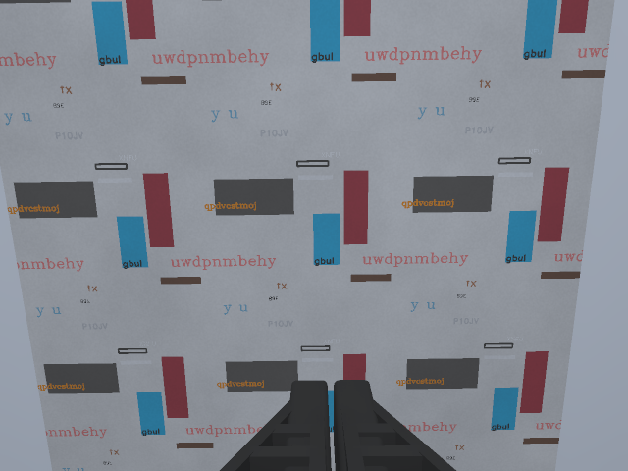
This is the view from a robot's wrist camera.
Tell which is farther away: the spot at (54, 25) or the spot at (594, 390). -> The spot at (594, 390)
Give me the range from the camera to the spot at (443, 304). -> 168 millimetres
What depth would a depth sensor at the camera report for the spot at (83, 318)? -> 168 millimetres
What's the depth of the spot at (424, 242) in this frame? -> 162 millimetres
What's the distance from my viewpoint to the spot at (69, 392)? -> 175 millimetres
How much distance separates the camera from the spot at (434, 332)? -> 170 millimetres
How far is the spot at (54, 25) from the spot at (434, 332)? -> 172 millimetres
